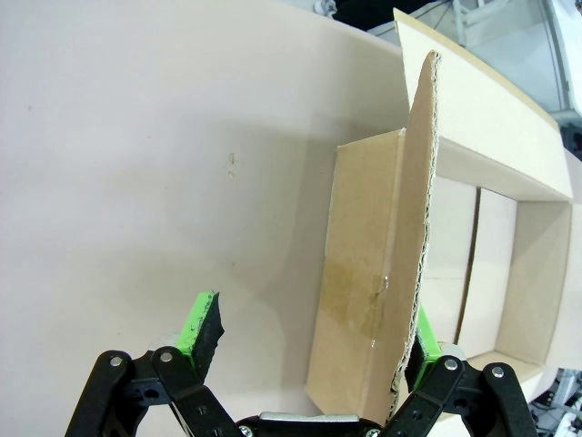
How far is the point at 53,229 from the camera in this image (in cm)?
22.5

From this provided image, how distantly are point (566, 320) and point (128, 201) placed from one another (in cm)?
56.9

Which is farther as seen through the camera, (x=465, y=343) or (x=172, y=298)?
(x=465, y=343)

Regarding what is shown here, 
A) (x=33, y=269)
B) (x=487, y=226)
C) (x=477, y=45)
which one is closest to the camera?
(x=33, y=269)

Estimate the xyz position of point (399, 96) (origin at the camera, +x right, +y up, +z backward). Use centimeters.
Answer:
(12.3, 14.5, -34.6)

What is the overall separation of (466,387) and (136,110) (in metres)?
0.29

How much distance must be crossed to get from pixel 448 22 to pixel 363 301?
199.7 cm

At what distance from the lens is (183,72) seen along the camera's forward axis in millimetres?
259

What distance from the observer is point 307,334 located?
31.8 cm

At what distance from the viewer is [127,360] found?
8.7cm

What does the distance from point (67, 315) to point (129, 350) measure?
0.06 m

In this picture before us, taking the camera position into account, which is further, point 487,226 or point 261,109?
point 487,226

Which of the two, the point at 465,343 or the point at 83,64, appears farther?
the point at 465,343

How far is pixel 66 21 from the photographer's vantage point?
0.693 ft

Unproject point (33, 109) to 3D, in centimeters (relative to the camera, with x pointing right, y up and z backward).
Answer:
(-22.4, 9.8, -21.0)

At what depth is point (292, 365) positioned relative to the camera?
0.31 meters

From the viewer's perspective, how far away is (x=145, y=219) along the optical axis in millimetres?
255

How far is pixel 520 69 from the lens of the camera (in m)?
1.26

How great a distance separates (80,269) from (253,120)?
0.20m

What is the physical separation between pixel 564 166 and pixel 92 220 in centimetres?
56.1

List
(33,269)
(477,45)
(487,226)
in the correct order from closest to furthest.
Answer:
(33,269)
(487,226)
(477,45)

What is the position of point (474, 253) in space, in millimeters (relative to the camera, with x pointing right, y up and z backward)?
(244, -41, -396)

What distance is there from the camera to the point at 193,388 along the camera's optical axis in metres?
0.08
